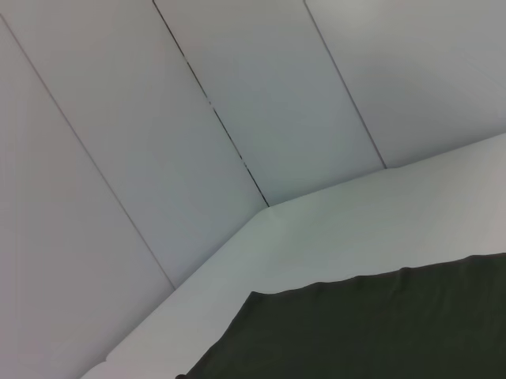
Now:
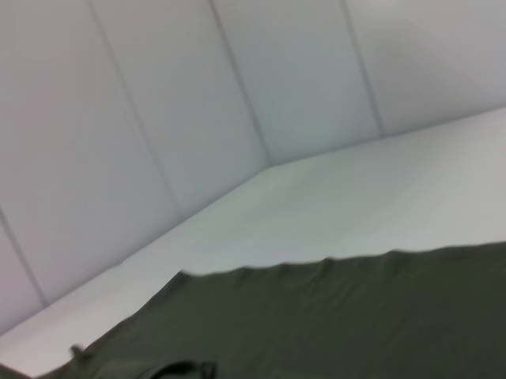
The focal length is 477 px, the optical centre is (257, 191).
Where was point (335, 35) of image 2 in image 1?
[317, 63]
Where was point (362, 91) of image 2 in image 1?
[356, 120]
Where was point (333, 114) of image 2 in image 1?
[327, 147]
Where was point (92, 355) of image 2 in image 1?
out of view
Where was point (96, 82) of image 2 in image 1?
[52, 155]
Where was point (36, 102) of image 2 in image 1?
out of view
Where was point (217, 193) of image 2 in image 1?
[210, 250]
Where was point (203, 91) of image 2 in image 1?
[180, 139]
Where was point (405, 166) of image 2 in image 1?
[417, 221]
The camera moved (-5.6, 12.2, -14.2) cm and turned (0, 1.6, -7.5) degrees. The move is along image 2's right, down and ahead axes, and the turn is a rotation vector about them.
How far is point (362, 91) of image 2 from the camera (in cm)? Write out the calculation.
Match in image 1: (356, 120)
Lens distortion: small
With the camera's turn undone = (356, 120) rotated by (0, -1.6, 7.5) degrees = (351, 133)
Parallax in y = 133 - 91 = 42 px
Pixels from centre = 133 - 191 = -58 px
Depth = (focal length × move down - pixels from centre × move ahead) / parallax = (477 × 12.2 - (-58) × (-14.2)) / 42 = (5819.4 - 823.6) / 42 = 4995.8 / 42 = 118.9 cm
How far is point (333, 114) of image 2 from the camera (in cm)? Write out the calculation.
Match in image 1: (327, 147)
Lens distortion: small
With the camera's turn undone = (327, 147) rotated by (0, -1.6, 7.5) degrees = (319, 156)
Parallax in y = 156 - 114 = 42 px
Pixels from centre = 156 - 191 = -35 px
Depth = (focal length × move down - pixels from centre × move ahead) / parallax = (477 × 12.2 - (-35) × (-14.2)) / 42 = (5819.4 - 497) / 42 = 5322.4 / 42 = 126.7 cm
